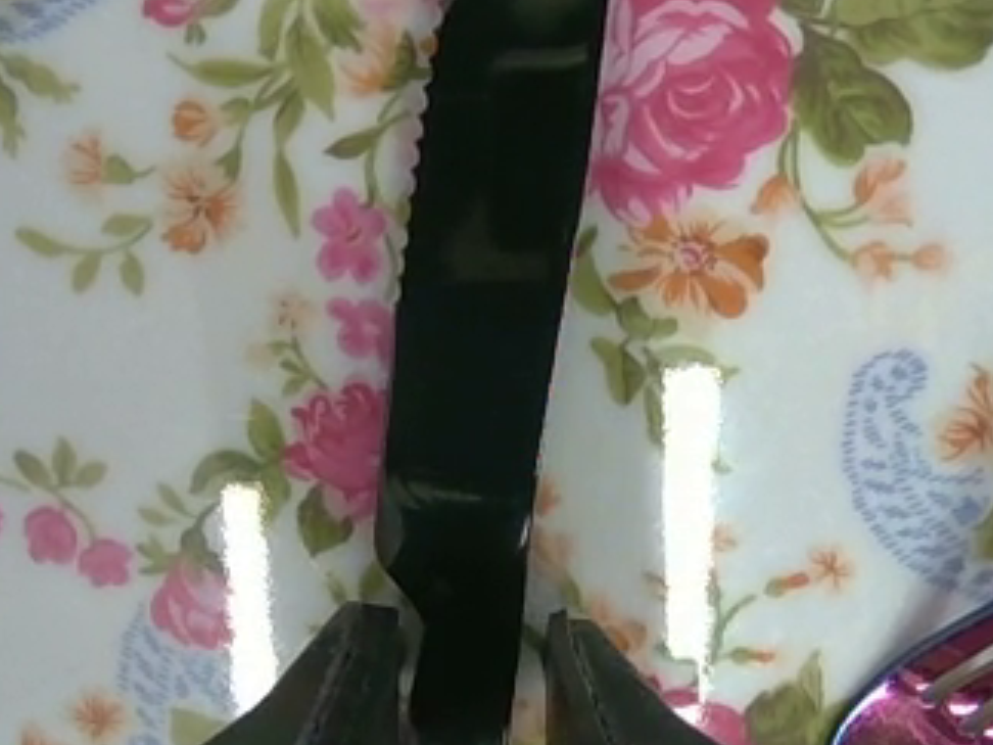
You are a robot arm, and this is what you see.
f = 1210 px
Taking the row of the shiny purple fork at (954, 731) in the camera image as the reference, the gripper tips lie above it.
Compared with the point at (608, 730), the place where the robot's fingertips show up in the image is higher.
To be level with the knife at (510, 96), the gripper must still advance 1.3 in.
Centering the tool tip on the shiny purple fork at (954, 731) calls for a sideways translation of 2.5 in right.
